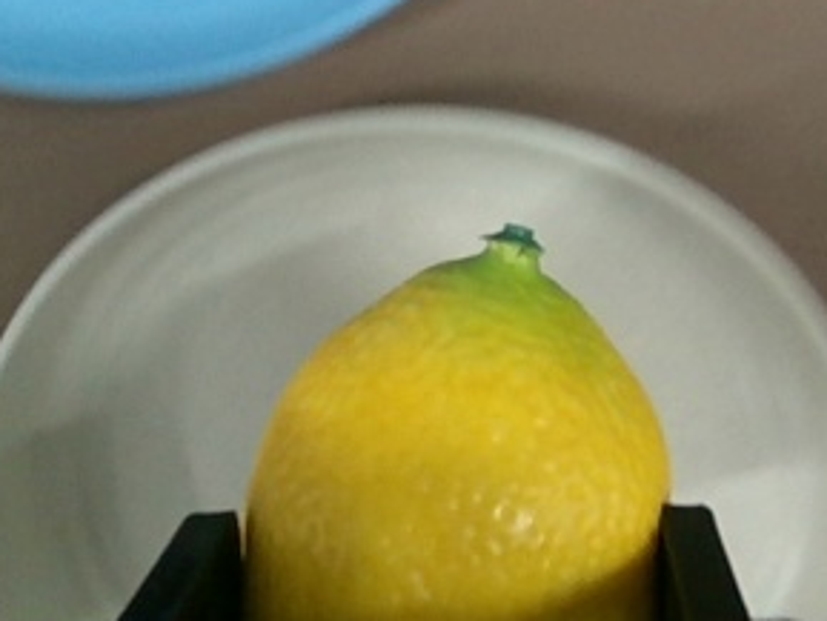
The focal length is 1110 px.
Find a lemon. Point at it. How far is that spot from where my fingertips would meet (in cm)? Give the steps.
Where the fingertips would meet: at (449, 550), depth ≈ 16.4 cm
Lemon: at (462, 470), depth ≈ 13.4 cm
Ahead = object depth − fingertip depth = 13.4 − 16.4 = -3.0 cm
Right of the fingertips ≈ 0.4 cm
Down from the fingertips ≈ -2.1 cm
Straight-line distance = √(ahead² + right² + down²) = √((-3.0)² + 0.4² + (-2.1)²) = 3.7 cm
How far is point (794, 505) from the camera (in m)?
0.249
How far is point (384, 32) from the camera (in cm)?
23.1
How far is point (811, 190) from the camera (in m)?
0.247
